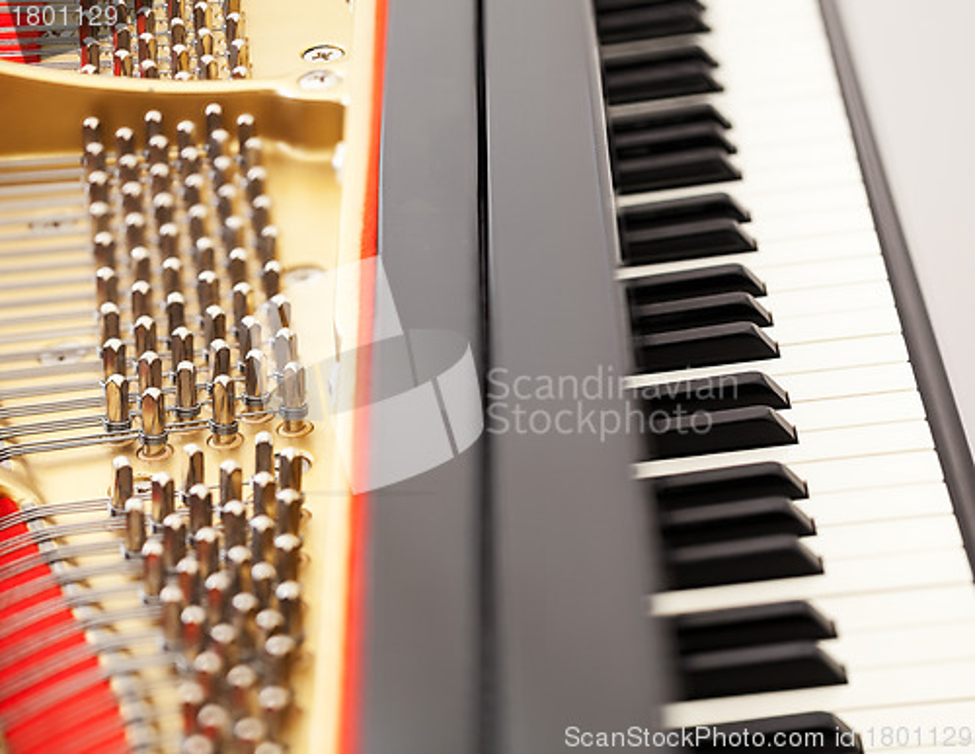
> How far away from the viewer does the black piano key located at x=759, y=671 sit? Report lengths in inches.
The distance from the camera to the black piano key located at x=759, y=671 is 37.6 in.
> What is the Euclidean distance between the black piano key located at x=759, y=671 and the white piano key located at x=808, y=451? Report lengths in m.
The estimated distance from the white piano key located at x=808, y=451 to the black piano key located at x=759, y=671 is 0.151 m.
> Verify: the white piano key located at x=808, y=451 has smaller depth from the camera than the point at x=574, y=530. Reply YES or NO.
NO
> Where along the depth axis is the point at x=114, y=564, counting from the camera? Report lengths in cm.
The distance between the lens and the point at x=114, y=564 is 101.8 cm.
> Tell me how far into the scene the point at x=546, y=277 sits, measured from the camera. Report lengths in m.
The point at x=546, y=277 lies at roughly 1.014 m from the camera.
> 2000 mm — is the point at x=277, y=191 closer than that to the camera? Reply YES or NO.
YES
